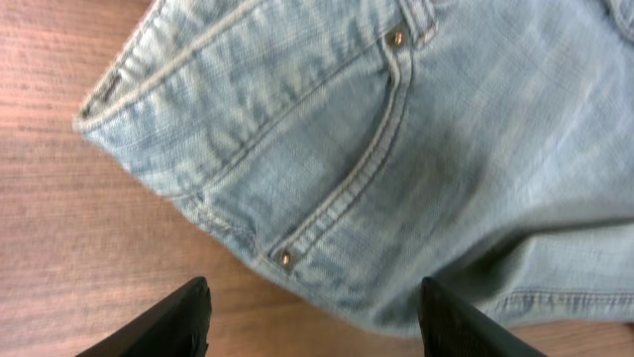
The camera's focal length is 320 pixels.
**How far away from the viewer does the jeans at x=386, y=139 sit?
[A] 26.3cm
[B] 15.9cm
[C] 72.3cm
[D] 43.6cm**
[B]

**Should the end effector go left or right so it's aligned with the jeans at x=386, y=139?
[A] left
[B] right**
[B]

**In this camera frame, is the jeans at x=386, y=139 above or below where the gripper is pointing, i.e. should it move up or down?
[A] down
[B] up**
[B]

